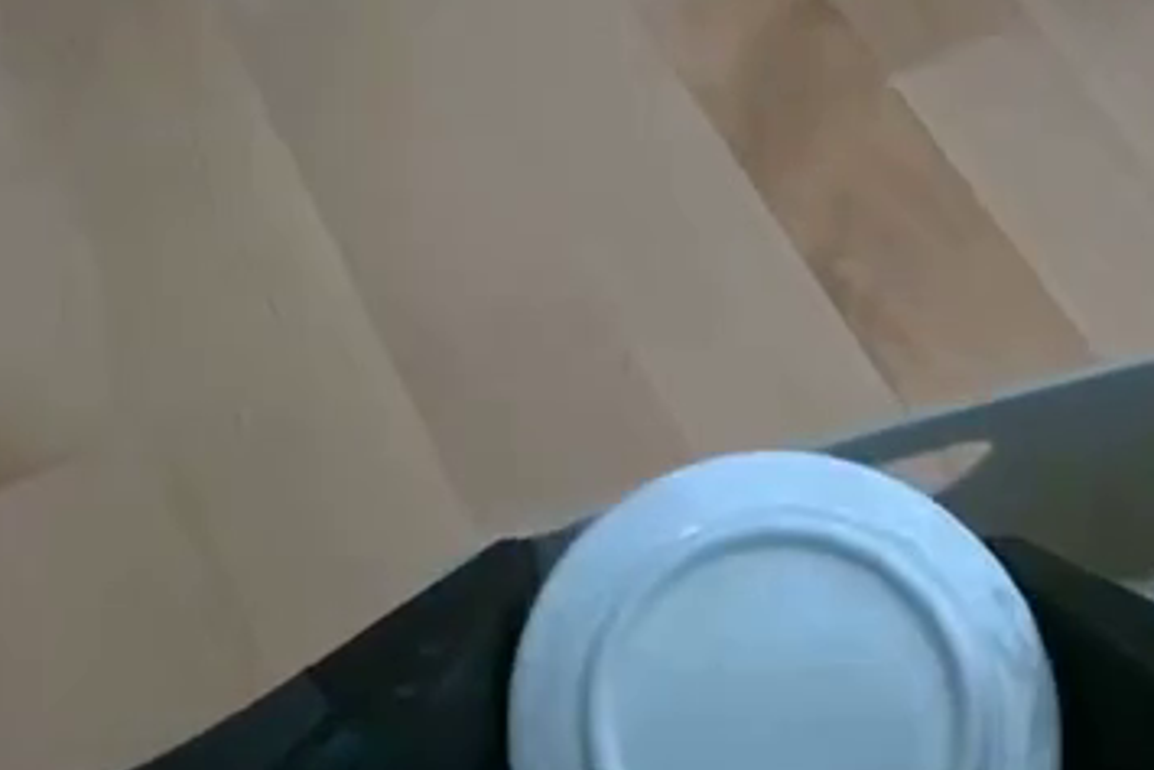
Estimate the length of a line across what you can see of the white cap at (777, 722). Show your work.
True size ~ 4.3 cm
Opposite edges: (511, 722), (1054, 722)
Size in the image = 1054 - 511 = 543 px
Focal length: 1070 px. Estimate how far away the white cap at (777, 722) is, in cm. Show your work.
Depth = focal length * true size / size in the image = 1070 * 4.3 / 543 = 8.5 cm
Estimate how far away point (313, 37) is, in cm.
27.3
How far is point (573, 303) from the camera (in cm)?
24.5
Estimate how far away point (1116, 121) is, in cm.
27.4
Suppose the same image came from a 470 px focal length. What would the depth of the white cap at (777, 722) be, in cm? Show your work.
Depth = focal length * true size / size in the image = 470 * 4.3 / 543 = 3.7 cm
